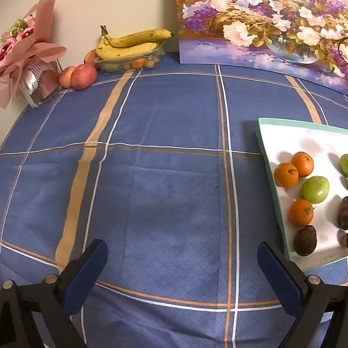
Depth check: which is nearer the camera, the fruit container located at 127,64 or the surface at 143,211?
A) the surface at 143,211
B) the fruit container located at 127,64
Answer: A
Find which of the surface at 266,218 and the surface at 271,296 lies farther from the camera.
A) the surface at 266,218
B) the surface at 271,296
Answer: A
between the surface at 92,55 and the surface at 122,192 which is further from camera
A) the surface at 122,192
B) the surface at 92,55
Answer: B
